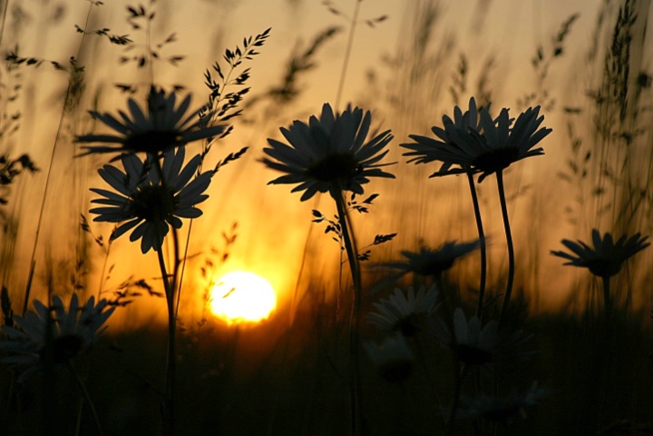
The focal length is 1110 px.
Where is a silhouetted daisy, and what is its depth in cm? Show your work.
Pixel: (151, 126)
Opposite edges: (76, 139), (223, 126)
Size in pixels = sqrt((223 - 76)^2 + (139 - 126)^2) = 148 px
Real size ≈ 4.7 cm
Distance = focal length * real size / size in pixels = 1110 * 4.7 / 148 = 35.2 cm
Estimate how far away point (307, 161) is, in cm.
39.5
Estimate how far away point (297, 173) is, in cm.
39.6
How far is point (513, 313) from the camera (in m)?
0.370
